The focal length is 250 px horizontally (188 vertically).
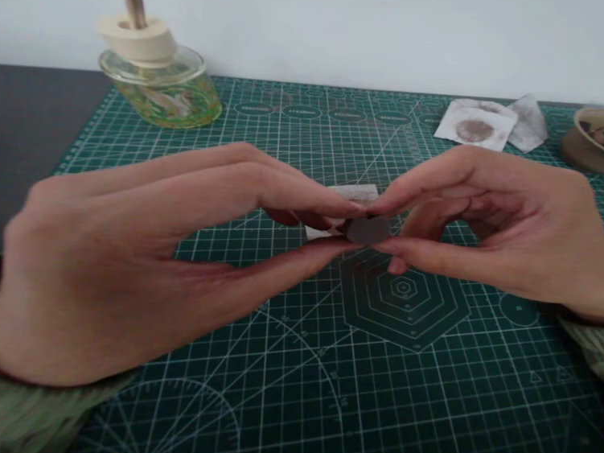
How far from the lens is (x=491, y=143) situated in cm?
22.7

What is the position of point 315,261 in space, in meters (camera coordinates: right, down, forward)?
(0.007, 0.020, 0.111)

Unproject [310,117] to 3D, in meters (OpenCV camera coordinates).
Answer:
(0.010, -0.149, 0.251)

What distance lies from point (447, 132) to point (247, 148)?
24.5 cm

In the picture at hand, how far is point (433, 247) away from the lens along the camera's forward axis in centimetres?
10.8

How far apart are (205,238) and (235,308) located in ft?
0.137

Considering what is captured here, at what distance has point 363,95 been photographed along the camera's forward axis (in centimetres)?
27.4

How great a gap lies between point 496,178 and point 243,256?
11.5 cm

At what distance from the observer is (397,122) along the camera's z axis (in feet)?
0.828

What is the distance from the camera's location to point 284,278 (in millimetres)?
109

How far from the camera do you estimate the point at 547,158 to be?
229 mm

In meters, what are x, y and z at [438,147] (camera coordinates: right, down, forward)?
(0.142, -0.110, 0.235)

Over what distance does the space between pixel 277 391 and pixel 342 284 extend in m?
0.080

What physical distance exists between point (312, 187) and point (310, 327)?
123 mm

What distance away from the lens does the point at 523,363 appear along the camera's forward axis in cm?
14.3

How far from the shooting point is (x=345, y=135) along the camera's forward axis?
0.240 m

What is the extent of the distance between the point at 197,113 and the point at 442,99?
0.909ft

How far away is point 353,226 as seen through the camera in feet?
0.358
